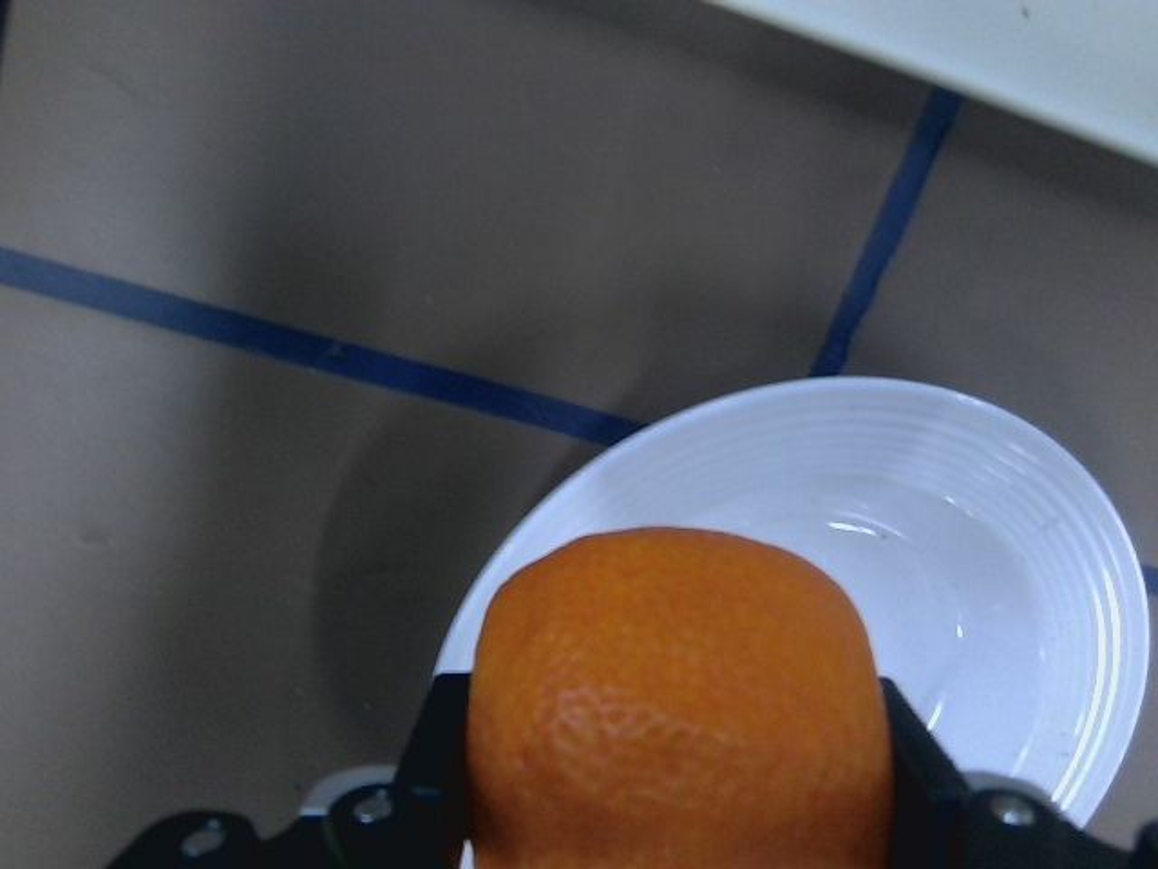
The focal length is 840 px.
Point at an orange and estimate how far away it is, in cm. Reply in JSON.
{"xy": [677, 706], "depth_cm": 11.7}
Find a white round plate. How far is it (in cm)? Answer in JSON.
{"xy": [983, 556], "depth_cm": 25.3}
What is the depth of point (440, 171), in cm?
22.4
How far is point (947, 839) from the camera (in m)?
0.113
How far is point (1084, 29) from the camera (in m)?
0.230
